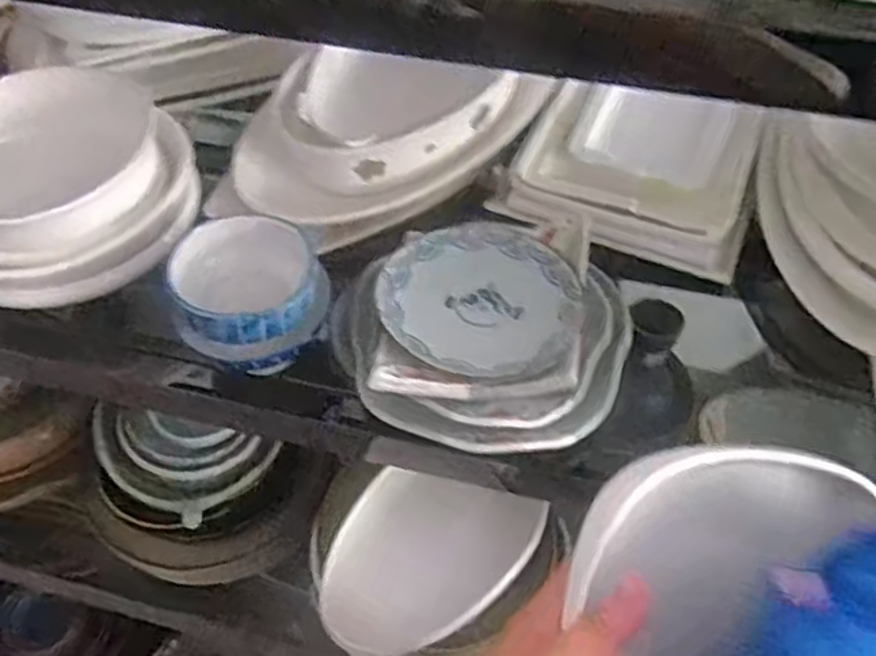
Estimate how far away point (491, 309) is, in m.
0.666
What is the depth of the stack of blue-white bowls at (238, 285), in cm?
65.1
